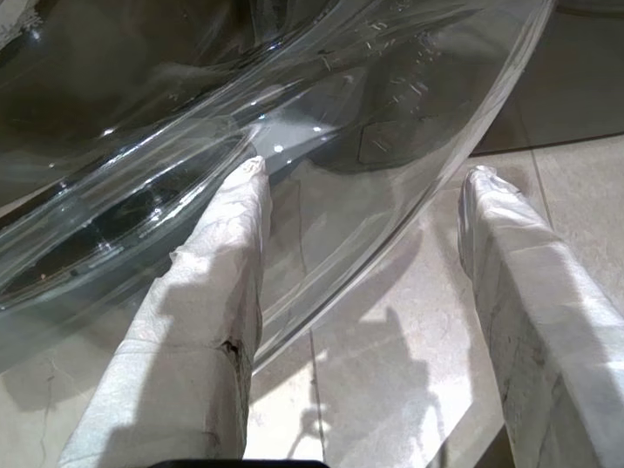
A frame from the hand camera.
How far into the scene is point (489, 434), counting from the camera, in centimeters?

Roughly 69.7 centimeters.

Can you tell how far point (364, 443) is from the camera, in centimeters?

It's roughly 70.5 centimeters from the lens.

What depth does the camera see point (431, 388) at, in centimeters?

About 72.0 centimeters from the camera.

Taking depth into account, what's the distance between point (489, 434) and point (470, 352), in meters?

roughly 0.100 meters

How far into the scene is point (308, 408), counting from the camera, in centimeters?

It's about 72.2 centimeters away.

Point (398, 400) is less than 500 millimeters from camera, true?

no

